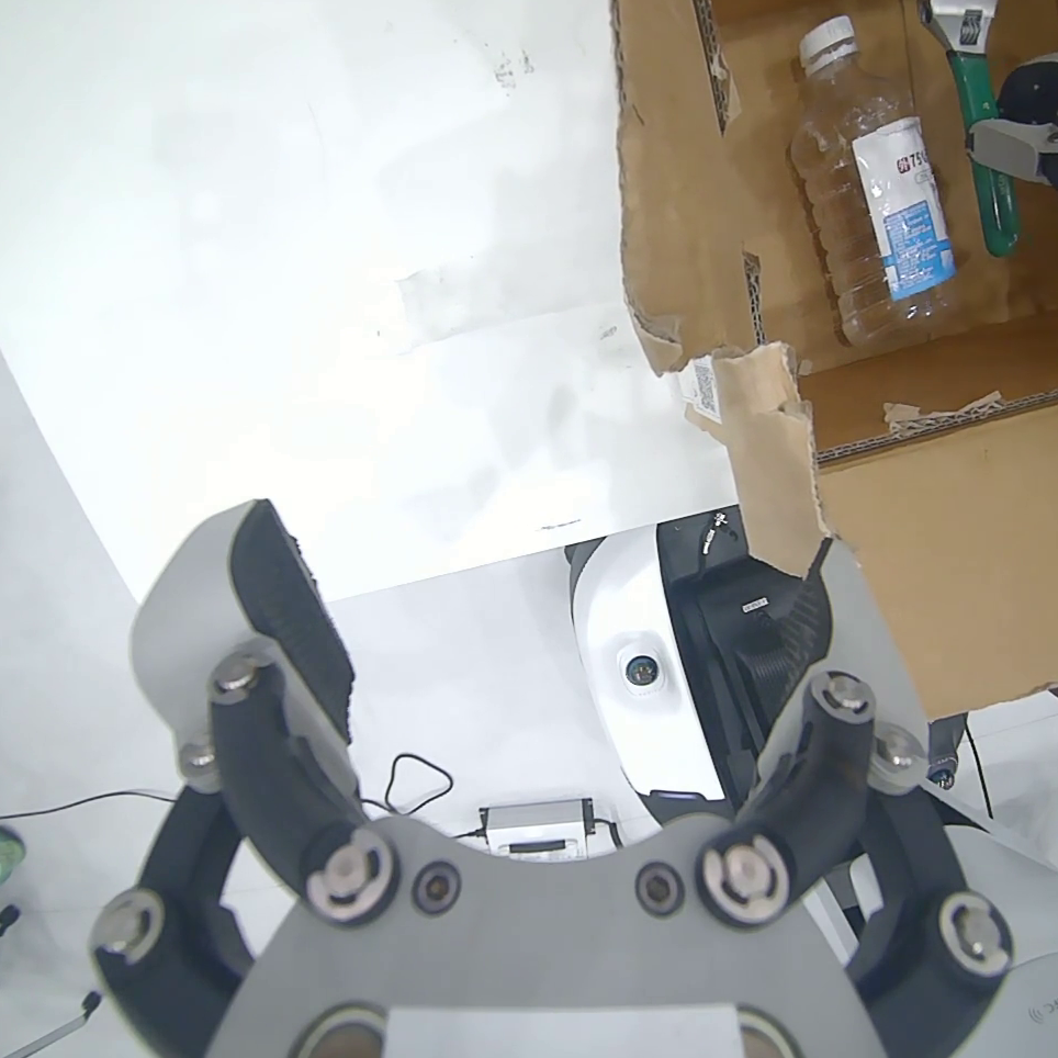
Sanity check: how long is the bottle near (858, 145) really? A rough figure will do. approximately 18 cm
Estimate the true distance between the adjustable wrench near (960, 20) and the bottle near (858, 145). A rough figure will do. approximately 7 cm
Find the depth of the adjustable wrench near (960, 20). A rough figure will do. approximately 23 cm
